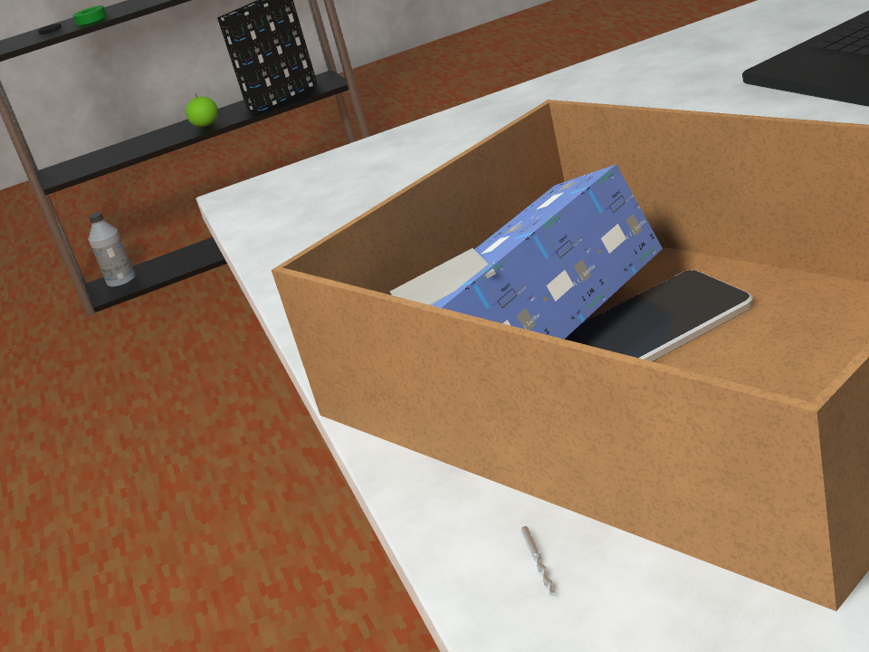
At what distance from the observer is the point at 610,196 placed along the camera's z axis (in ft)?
2.800

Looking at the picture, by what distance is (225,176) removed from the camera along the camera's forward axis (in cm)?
333.2

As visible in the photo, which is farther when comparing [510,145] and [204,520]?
[204,520]

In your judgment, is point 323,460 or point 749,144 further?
point 323,460

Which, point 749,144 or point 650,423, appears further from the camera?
point 749,144

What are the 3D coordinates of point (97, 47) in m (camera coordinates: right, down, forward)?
(-1.031, -0.851, 3.659)

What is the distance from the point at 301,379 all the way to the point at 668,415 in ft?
1.254

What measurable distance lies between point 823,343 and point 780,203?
122 millimetres

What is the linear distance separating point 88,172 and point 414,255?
1897 mm

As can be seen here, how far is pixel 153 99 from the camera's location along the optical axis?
3.778 m

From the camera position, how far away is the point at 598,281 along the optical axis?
837 mm

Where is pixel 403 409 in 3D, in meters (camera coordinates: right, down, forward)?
(-0.020, 0.055, 0.779)

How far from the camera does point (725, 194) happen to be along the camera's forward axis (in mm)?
888

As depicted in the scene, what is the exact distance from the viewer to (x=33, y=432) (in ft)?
7.542

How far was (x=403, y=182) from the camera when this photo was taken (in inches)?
48.08

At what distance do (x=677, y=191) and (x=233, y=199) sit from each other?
21.77 inches

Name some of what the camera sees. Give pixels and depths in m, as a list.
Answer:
- phone (664, 316): 0.849 m

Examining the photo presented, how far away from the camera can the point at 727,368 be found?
0.789m
